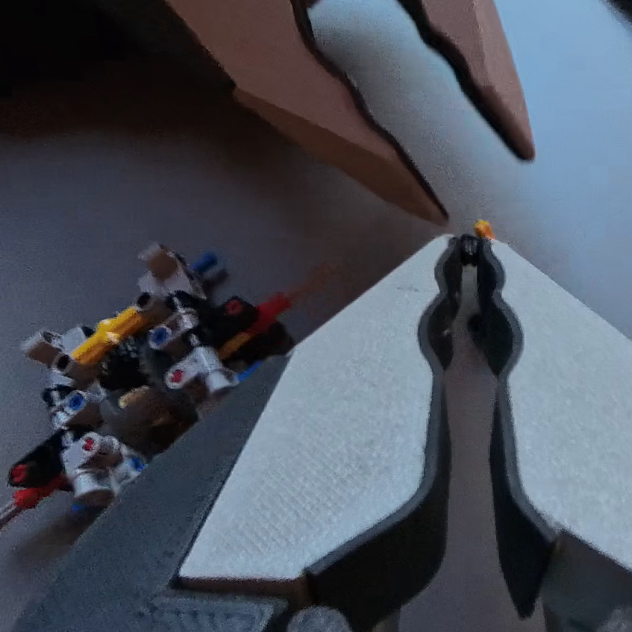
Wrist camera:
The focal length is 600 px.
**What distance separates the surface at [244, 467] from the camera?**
Maybe 8.2 cm.

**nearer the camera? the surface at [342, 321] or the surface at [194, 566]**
The surface at [194, 566] is nearer the lens.

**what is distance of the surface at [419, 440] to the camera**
About 8.0 cm.

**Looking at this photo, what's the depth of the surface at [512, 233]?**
About 18.9 cm.

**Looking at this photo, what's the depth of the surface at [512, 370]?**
About 9.0 cm.

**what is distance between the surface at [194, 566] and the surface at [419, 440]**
3.0 cm or so.

